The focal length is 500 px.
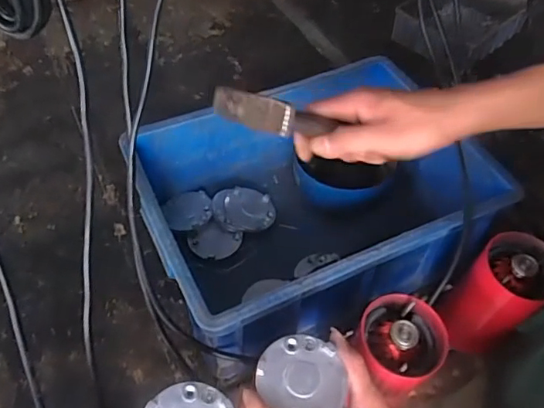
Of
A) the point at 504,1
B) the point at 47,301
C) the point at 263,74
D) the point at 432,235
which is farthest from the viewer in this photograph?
the point at 504,1

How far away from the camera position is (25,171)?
780 mm

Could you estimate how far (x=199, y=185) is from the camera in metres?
0.732

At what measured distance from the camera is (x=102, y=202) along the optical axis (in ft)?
2.431

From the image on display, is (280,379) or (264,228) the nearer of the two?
(280,379)

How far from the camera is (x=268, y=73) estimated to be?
97.6 centimetres

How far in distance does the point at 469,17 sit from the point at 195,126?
2.511ft

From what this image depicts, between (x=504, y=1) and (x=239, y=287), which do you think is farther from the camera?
(x=504, y=1)

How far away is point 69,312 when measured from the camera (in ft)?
2.071

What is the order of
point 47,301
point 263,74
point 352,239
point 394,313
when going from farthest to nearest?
point 263,74 > point 352,239 > point 47,301 > point 394,313

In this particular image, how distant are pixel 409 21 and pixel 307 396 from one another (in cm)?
82.2

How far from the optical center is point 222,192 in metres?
0.716

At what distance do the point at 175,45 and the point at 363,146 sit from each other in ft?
2.322

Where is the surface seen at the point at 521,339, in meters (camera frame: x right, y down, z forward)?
(0.255, 0.139, 0.518)

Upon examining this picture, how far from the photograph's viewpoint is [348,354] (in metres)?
0.423

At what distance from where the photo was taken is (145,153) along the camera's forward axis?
2.132 ft

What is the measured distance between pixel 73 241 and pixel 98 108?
0.906ft

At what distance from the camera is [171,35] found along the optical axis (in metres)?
1.028

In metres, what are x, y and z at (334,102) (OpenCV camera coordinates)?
(0.054, -0.087, 0.429)

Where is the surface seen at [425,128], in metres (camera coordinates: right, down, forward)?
(0.122, -0.060, 0.401)

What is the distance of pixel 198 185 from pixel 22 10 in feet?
1.173

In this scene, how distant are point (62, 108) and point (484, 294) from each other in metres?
0.733

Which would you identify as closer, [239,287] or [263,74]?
[239,287]
